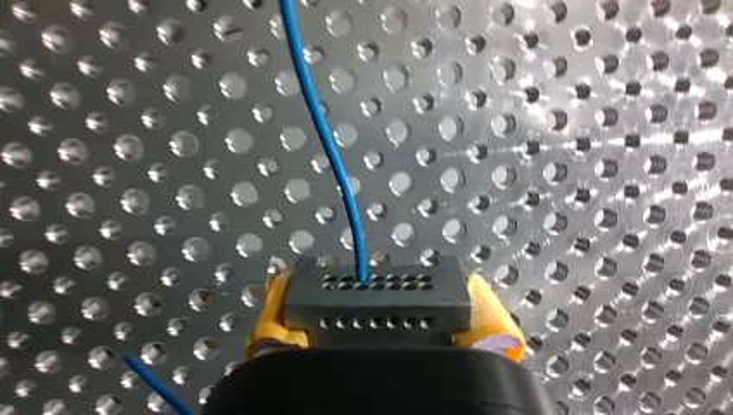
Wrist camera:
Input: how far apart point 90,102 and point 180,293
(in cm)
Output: 7.7 cm.
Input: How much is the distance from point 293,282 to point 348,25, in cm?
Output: 11.1 cm.
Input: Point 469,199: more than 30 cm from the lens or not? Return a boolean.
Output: False
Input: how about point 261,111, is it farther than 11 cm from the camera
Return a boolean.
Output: True
